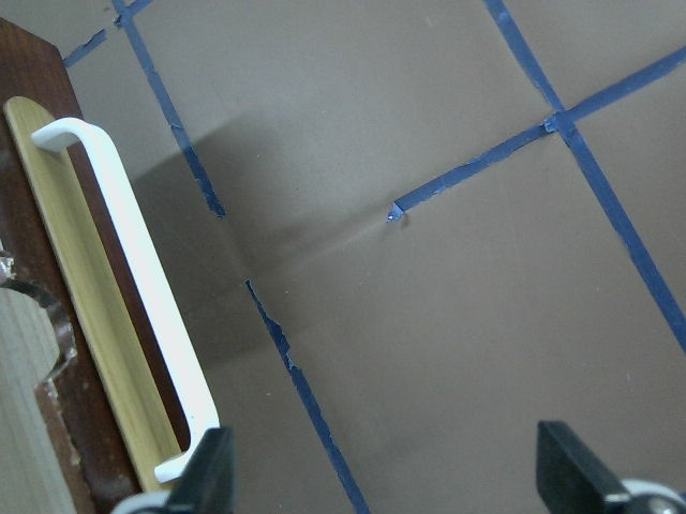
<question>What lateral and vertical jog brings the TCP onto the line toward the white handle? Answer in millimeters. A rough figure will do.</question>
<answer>141 mm to the left, then 109 mm up.</answer>
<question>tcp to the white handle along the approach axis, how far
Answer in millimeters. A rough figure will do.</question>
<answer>76 mm.</answer>
